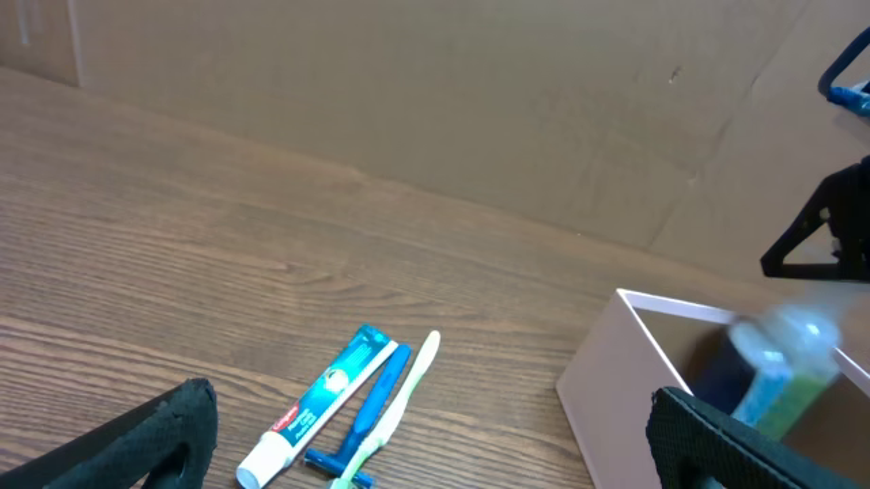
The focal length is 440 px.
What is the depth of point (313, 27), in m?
0.51
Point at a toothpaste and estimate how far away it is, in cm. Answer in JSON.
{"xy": [370, 348], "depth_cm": 31.7}
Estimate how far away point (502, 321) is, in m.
0.41
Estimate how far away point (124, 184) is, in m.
0.41
